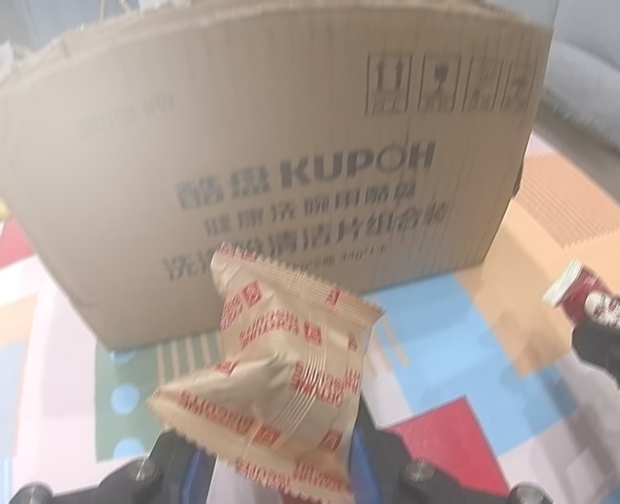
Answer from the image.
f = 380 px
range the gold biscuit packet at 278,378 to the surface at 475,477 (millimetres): 115
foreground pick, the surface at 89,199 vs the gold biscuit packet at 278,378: gold biscuit packet at 278,378
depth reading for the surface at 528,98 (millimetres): 143
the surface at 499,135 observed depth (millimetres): 154
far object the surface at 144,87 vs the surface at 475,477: surface at 475,477
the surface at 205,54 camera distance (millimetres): 103
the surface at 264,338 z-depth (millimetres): 96
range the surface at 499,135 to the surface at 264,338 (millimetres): 140
